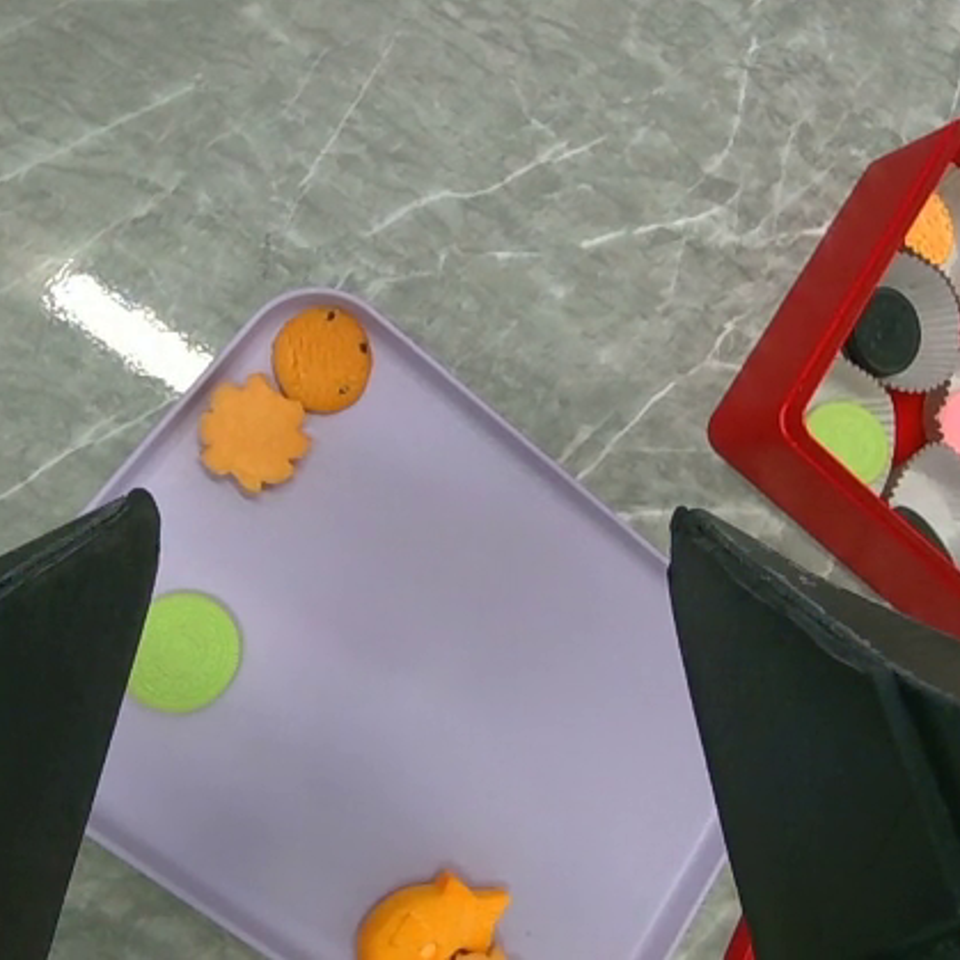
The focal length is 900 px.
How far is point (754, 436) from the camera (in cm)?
39.8
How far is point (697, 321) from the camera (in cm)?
43.4
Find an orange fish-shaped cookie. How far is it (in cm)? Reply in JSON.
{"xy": [441, 919], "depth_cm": 34.8}
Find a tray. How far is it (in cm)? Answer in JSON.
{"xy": [457, 697], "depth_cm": 37.4}
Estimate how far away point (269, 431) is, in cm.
35.2
